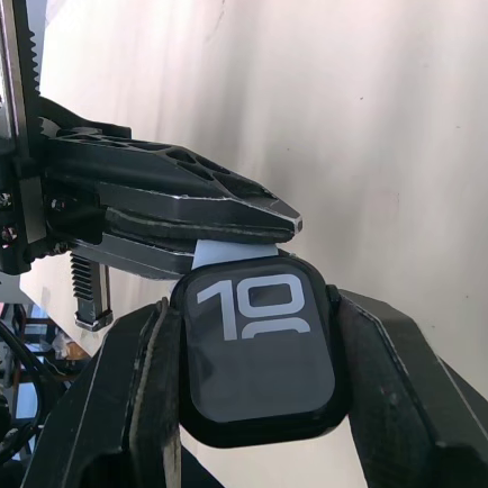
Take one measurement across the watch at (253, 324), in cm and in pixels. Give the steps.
Actual size ≈ 3.8 cm
Edges: (245, 260), (269, 443)
Apparent size = sqrt((269 - 245)^2 + (443 - 260)^2) = 185 px
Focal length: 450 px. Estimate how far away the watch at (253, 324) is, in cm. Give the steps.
Distance = focal length * actual size / apparent size = 450 * 3.8 / 185 = 9.2 cm
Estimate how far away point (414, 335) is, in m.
0.071
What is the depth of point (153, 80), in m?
0.297
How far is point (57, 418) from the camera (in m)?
0.062
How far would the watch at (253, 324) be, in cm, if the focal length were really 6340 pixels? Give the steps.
Distance = focal length * actual size / apparent size = 6340 * 3.8 / 185 = 130.2 cm
